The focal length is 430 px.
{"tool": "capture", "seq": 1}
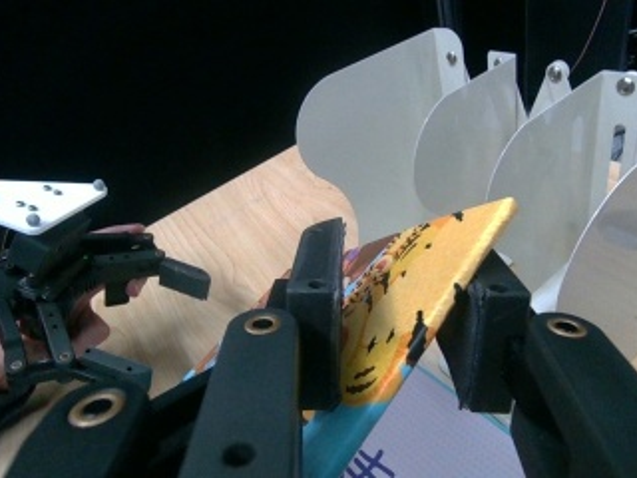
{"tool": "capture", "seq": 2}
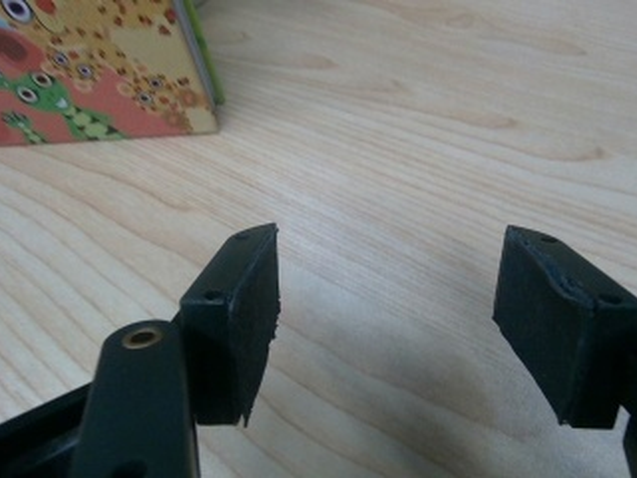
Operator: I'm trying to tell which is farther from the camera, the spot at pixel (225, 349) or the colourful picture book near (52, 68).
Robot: That's the colourful picture book near (52, 68).
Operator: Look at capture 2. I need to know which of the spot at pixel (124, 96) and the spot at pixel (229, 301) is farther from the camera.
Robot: The spot at pixel (124, 96) lies farther out.
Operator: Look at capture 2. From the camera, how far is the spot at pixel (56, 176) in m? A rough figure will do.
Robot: Depth: 0.18 meters.
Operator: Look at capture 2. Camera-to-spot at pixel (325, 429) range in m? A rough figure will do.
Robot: Roughly 0.11 meters.
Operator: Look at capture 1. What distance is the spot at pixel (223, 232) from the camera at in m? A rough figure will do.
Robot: 0.51 meters.
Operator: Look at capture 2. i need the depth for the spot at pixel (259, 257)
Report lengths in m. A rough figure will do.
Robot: Depth: 0.09 meters.
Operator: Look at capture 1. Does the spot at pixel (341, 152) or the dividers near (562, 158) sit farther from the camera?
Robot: My answer is the spot at pixel (341, 152).
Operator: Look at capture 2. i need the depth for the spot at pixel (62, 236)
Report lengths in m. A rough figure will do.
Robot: 0.16 meters from the camera.
